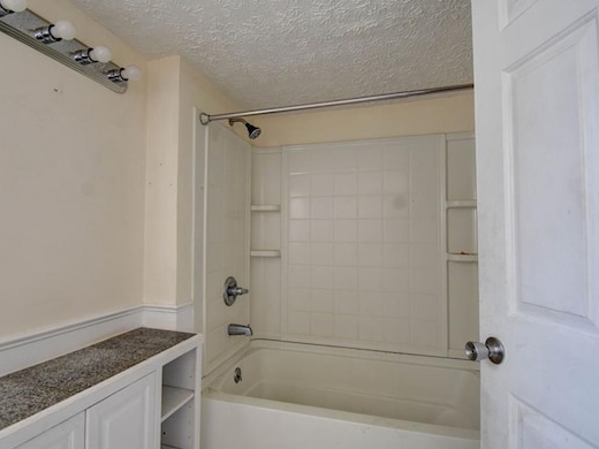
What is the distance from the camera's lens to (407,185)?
220 centimetres

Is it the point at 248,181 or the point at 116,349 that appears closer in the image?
the point at 116,349

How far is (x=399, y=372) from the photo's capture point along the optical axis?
2098 mm

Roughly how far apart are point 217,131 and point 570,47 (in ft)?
5.37

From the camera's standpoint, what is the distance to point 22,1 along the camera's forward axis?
2.73ft

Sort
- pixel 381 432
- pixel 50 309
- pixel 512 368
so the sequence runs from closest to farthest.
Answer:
pixel 512 368
pixel 50 309
pixel 381 432

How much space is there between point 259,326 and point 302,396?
568 millimetres

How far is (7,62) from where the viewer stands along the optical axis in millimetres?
934

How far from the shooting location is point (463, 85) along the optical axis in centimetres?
137

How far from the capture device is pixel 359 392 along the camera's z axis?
212 centimetres

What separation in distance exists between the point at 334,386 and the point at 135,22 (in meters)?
2.34

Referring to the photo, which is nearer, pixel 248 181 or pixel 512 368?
pixel 512 368

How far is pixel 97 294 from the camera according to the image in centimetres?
126

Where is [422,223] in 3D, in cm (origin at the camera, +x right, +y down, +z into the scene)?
(82, 0, 217)

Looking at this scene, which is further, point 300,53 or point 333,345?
point 333,345

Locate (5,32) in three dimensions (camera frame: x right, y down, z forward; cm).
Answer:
(-92, -60, 93)

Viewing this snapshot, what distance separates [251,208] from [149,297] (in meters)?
1.06

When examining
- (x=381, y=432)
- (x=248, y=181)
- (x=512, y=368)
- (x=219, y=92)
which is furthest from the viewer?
(x=248, y=181)

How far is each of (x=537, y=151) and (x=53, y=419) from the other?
4.10 ft

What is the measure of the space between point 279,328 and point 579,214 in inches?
80.7

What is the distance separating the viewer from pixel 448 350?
2.08m

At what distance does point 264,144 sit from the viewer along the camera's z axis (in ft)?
8.14

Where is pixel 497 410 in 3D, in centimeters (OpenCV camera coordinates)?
(48, 46, 80)
